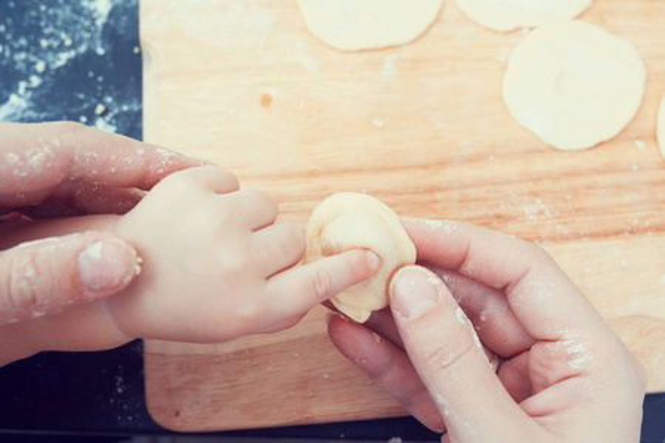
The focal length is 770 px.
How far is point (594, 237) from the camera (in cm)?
34.1
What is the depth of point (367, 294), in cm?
29.1
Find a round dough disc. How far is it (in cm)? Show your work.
Position in the image: (574, 84)
Opposite edges: (504, 84), (643, 84)
Span in the image = 643 - 504 = 139 px
Real span ~ 6.3 cm
Distance from the camera = focal length * real span / span in the image = 770 * 6.3 / 139 = 34.9 cm
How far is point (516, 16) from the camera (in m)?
0.357
